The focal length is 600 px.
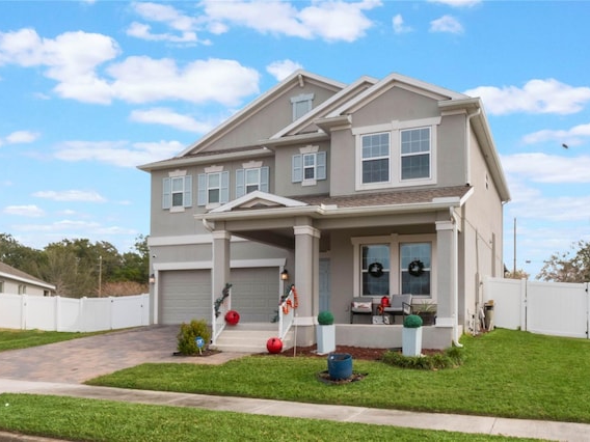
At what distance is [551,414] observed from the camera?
8733 millimetres

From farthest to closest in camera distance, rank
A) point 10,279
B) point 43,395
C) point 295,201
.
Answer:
point 10,279, point 295,201, point 43,395

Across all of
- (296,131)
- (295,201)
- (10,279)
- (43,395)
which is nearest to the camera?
(43,395)

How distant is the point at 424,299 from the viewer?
1632 cm

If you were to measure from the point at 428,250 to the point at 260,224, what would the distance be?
470cm

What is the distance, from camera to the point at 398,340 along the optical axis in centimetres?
1455

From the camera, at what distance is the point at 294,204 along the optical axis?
15547 millimetres

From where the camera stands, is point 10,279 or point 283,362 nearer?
point 283,362

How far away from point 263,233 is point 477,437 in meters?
10.7

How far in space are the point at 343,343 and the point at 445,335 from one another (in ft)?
8.39

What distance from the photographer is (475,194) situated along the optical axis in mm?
17900

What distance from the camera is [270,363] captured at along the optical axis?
12765mm

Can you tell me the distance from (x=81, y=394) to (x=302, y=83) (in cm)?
1438

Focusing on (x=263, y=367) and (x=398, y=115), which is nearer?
(x=263, y=367)

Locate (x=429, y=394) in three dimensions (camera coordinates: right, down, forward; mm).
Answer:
(2187, 2828, 9832)

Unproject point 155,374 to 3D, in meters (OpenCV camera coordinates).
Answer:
(-2.88, 3.16, 12.46)

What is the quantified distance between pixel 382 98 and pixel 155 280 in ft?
36.3

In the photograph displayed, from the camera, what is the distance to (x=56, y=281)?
49186 millimetres

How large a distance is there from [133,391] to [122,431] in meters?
3.25

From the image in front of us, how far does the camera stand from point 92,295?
172 feet

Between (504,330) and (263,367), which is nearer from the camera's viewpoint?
(263,367)

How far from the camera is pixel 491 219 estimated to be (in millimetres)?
22184

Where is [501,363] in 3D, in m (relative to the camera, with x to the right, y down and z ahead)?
(4.13, 2.86, 12.12)
